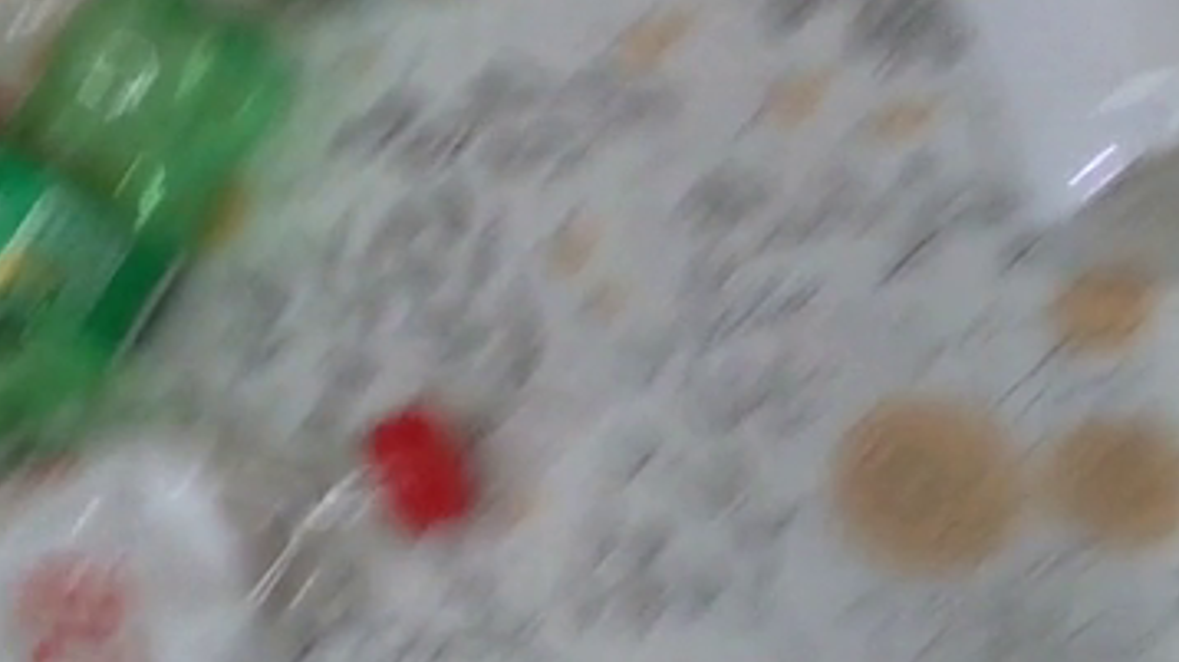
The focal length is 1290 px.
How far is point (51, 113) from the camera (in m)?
0.345
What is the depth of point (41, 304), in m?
0.325
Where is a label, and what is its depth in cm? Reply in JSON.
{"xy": [27, 248], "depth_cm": 32.3}
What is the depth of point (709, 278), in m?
0.317
